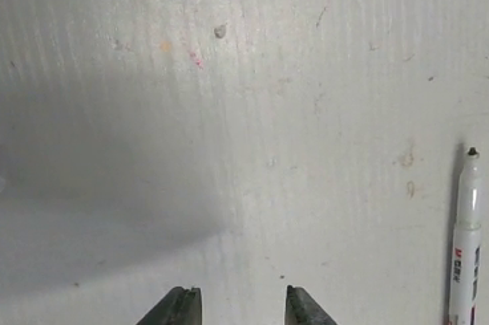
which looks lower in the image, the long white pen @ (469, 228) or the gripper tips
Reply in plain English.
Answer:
In the image, the gripper tips appear lower than the long white pen @ (469, 228).
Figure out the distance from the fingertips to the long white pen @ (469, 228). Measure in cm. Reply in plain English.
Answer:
Approximately 10.4 centimeters.
